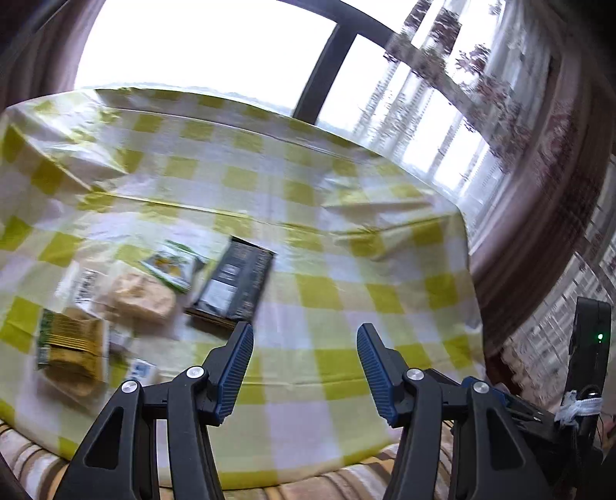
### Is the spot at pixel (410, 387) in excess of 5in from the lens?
no

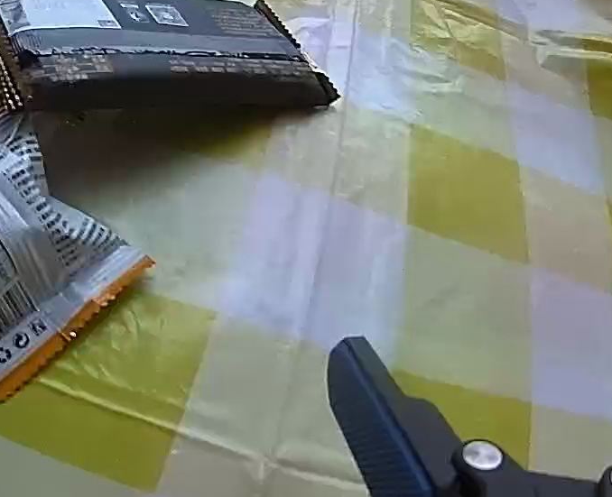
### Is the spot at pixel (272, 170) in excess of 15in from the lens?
no

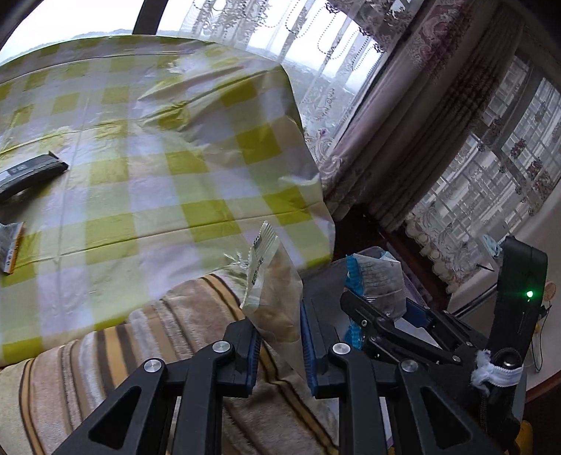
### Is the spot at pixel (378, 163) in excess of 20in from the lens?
yes

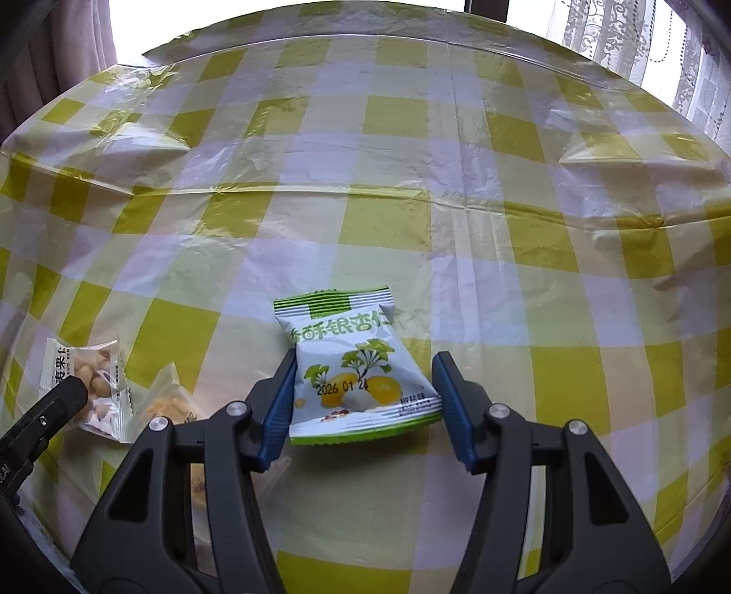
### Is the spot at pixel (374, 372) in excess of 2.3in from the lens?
yes

